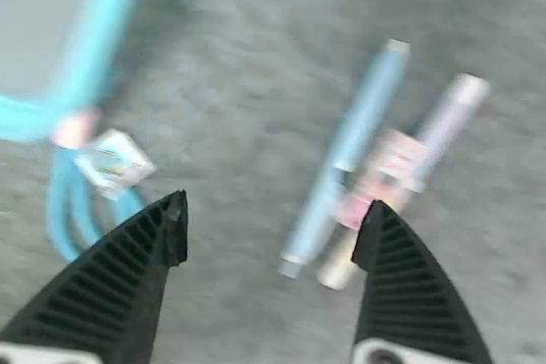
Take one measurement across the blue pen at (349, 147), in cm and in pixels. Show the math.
Real size ≈ 15.0 cm
Edge pixels: (290, 277), (398, 40)
Size in the image = √((398 − 290)² + (277 − 40)²) = 260 px
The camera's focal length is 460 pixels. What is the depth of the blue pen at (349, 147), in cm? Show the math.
Depth = focal length × real size / size in the image = 460 × 15.0 / 260 = 26.5 cm
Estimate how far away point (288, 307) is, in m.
0.284
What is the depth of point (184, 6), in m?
0.235
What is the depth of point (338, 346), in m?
0.295
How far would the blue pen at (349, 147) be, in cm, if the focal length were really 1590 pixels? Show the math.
Depth = focal length × real size / size in the image = 1590 × 15.0 / 260 = 91.7 cm
